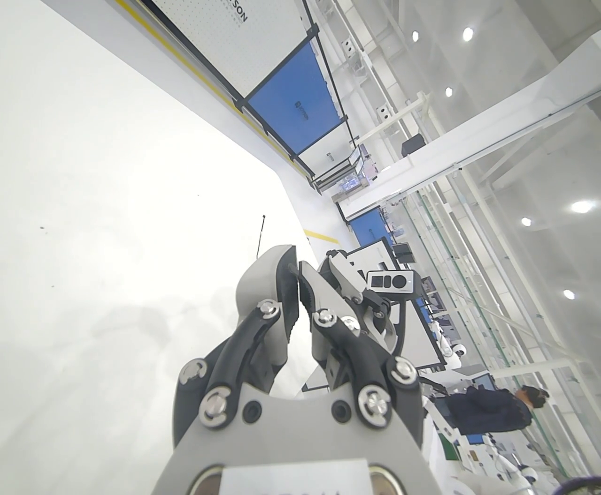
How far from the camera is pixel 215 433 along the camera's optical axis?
0.06 meters

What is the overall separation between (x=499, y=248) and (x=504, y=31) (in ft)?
10.49

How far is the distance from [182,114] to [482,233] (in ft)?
16.65

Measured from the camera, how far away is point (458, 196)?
403.0 cm

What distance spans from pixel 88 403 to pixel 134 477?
0.217 feet

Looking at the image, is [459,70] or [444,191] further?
[444,191]

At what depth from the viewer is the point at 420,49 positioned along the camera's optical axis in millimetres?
3579

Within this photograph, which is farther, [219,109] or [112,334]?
[219,109]

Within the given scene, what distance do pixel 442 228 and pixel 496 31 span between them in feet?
10.00

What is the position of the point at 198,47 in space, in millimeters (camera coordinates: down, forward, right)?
(-1575, 1530, -727)

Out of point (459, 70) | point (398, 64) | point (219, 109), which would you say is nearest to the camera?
point (219, 109)

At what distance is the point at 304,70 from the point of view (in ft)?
6.39

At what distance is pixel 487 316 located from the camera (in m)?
4.28

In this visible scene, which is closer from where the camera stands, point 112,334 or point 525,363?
point 112,334

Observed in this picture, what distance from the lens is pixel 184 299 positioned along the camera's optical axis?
0.831 ft

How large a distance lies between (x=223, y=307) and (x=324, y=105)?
2849 mm

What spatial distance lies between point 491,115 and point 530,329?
3.64 m

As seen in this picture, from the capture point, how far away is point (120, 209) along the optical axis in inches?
9.08

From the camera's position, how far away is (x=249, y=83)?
1.89 m

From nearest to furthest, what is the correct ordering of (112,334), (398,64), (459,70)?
(112,334) < (459,70) < (398,64)

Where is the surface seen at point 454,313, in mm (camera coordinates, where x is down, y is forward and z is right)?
(1112, 4503, 3359)

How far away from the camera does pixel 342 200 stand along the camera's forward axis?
13.432ft

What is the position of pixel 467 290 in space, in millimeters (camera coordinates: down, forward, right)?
(605, 4379, 3543)
